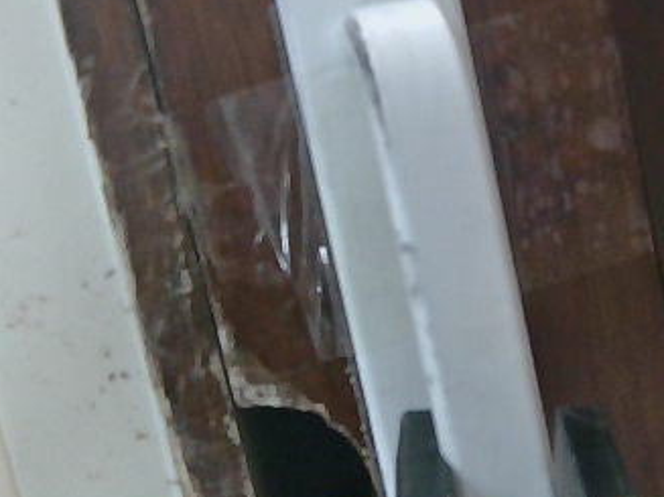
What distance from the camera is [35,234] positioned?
0.171 metres

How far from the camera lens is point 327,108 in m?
0.151

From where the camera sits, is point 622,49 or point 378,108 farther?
point 622,49

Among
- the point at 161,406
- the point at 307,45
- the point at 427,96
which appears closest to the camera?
the point at 427,96

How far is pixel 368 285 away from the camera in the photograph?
0.153m

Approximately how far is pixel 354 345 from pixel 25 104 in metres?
0.070

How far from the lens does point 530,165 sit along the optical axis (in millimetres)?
159

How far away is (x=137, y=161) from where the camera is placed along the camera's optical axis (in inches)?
6.44

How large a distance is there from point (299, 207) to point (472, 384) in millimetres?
43

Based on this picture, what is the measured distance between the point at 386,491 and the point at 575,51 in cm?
8.1

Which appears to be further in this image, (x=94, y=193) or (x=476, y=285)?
(x=94, y=193)

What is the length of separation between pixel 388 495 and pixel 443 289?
1.73 inches

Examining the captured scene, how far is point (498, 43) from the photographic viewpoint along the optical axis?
0.157 meters

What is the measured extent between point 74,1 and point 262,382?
0.071 m

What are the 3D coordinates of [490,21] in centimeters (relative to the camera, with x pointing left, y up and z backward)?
(-2.7, 3.8, -15.7)

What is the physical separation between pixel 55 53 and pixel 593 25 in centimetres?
9.2

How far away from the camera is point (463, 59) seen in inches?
5.23

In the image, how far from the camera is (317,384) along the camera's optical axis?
0.164 meters

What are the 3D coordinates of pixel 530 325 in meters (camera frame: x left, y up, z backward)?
(-0.034, -0.013, -0.163)

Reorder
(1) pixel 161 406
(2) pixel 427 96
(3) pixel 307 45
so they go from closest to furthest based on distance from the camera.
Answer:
(2) pixel 427 96 < (3) pixel 307 45 < (1) pixel 161 406

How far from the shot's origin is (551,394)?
165mm

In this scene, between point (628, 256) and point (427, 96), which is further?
point (628, 256)

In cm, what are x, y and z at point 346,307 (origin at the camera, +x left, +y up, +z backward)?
(-0.2, -1.0, -15.7)
